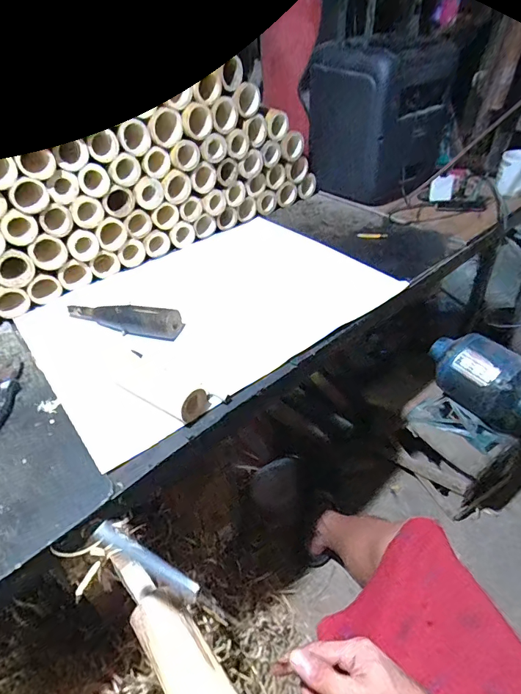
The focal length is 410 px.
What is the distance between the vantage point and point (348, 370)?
125.9 cm

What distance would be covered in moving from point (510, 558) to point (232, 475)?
0.669m

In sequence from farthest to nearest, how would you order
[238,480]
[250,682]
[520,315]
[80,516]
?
[520,315], [238,480], [250,682], [80,516]

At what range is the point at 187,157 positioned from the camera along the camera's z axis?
85.6 centimetres

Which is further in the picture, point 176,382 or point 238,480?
point 238,480

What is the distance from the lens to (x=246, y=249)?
95.3 centimetres

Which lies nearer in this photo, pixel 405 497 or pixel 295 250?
pixel 295 250

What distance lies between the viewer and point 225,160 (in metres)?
0.905

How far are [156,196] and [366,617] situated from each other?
81.8cm

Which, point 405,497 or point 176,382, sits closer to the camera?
point 176,382

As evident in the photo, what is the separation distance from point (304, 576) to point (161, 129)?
1013 mm

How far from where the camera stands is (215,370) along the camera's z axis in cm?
94.3

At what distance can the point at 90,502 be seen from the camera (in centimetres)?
47.4

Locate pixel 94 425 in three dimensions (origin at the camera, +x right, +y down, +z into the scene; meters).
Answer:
(-0.375, 0.176, 0.924)

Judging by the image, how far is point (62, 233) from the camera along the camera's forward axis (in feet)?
2.544

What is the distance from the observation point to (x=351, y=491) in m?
1.118

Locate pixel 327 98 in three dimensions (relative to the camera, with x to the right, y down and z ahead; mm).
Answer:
(160, -594, 980)

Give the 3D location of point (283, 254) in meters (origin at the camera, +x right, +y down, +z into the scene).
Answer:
(0.052, -0.210, 0.925)

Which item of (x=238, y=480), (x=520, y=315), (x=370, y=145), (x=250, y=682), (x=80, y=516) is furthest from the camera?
(x=520, y=315)

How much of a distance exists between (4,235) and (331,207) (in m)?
0.736

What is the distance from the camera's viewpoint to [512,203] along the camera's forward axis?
3.471 feet

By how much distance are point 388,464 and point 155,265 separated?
2.649 feet

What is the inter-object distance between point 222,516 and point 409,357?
0.721m
